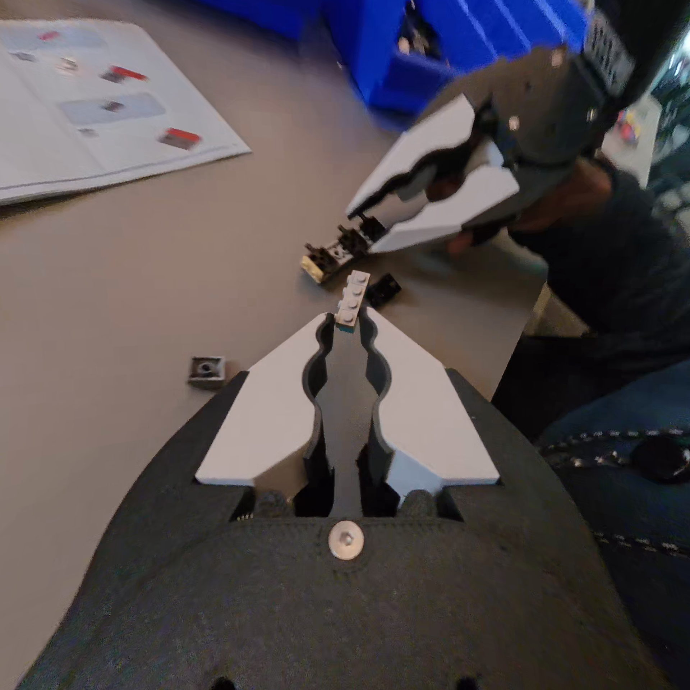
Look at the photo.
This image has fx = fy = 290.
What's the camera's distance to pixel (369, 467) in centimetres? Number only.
16.3
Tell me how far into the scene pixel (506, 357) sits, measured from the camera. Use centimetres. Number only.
24.4
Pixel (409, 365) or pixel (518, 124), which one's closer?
pixel (409, 365)
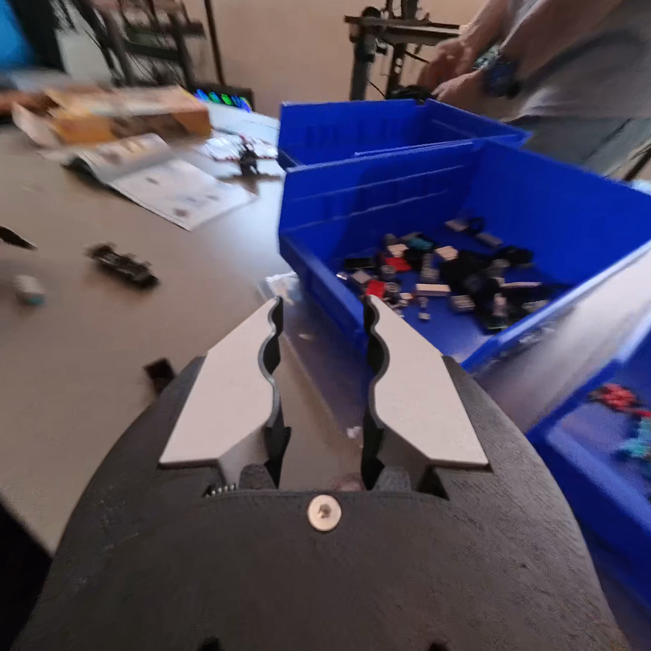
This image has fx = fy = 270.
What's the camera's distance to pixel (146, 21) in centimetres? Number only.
207.2
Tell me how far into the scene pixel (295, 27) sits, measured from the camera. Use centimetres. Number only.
222.9
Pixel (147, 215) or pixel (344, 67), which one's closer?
pixel (147, 215)
